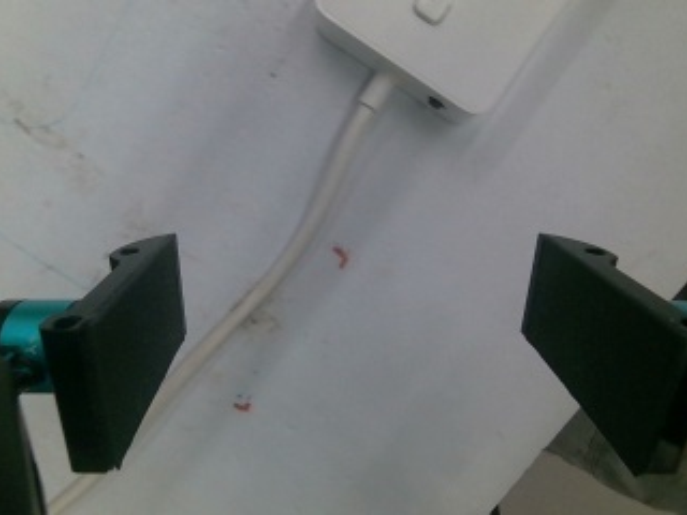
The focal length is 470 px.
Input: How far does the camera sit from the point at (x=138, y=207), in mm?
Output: 229
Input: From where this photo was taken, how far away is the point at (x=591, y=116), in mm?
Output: 222
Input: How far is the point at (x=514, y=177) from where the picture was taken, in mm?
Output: 227
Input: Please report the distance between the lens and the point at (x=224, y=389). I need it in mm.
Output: 246
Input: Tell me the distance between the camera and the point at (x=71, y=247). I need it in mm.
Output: 232
